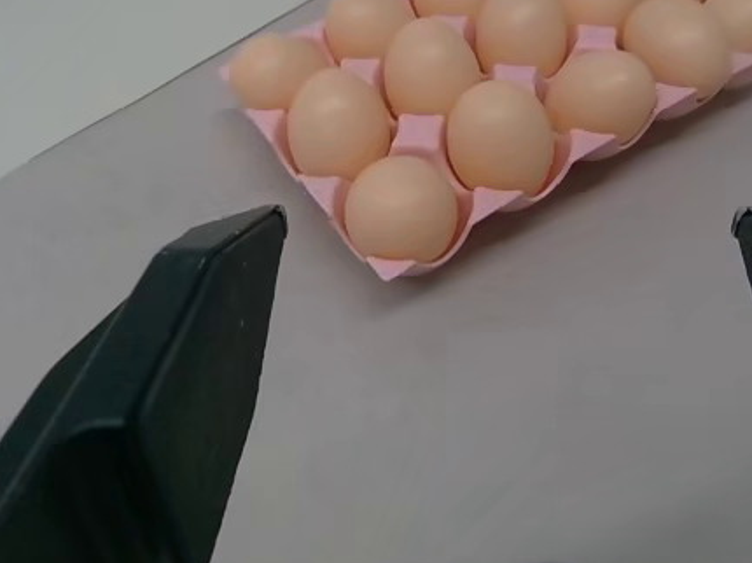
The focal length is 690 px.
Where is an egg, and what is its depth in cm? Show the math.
Pixel: (401, 201)
Edges: (345, 208), (457, 208)
Apparent span = 457 − 345 = 112 px
Real span ≈ 3.8 cm
Depth = focal length × real span ÷ apparent span = 690 × 3.8 ÷ 112 = 23.4 cm
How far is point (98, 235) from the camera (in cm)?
25.5
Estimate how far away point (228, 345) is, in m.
0.078
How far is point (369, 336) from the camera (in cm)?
22.3
